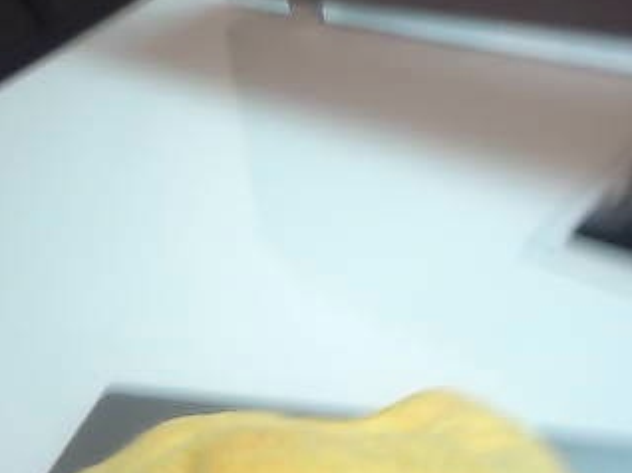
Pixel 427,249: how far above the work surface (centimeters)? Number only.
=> 0.0
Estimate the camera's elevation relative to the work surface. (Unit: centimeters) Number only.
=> 27.3
